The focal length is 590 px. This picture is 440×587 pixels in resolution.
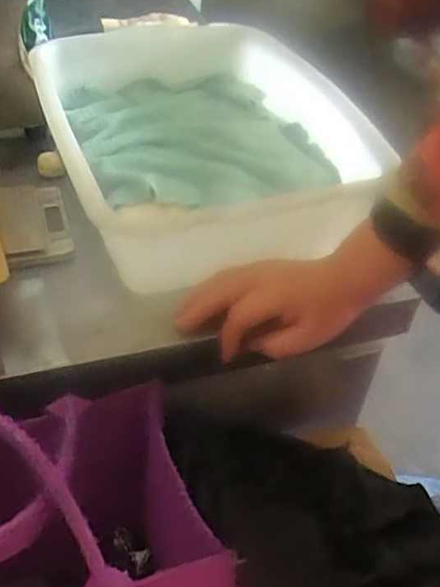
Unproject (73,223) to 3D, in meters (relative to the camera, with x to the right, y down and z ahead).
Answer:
(-0.137, -0.065, 0.561)

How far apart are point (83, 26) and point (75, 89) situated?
1.433 ft

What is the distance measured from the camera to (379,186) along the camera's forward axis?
1.583ft

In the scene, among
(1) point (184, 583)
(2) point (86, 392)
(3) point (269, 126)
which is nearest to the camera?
(1) point (184, 583)

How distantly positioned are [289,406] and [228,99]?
0.349 metres

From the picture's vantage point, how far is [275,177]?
59.1 centimetres

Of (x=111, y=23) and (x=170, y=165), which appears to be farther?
(x=111, y=23)

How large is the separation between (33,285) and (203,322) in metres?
0.150

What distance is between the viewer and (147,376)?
1.569 ft

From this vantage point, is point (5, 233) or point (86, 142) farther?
point (86, 142)

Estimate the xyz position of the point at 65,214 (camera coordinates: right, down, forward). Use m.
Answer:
(-0.146, -0.074, 0.569)

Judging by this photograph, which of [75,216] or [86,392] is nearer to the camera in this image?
[86,392]

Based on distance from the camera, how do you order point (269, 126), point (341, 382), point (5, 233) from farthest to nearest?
point (269, 126), point (341, 382), point (5, 233)

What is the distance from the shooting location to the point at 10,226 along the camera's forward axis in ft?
1.749

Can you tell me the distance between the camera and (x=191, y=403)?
1.739 ft

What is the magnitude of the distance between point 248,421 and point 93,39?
436mm

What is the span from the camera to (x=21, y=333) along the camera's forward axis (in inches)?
18.33

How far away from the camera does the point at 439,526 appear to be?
1.553 ft

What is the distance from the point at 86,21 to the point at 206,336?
775 mm

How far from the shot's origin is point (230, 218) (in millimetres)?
469

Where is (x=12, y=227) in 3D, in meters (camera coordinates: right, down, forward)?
(-0.184, -0.058, 0.533)

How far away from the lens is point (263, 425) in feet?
1.882

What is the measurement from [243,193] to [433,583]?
37.2cm
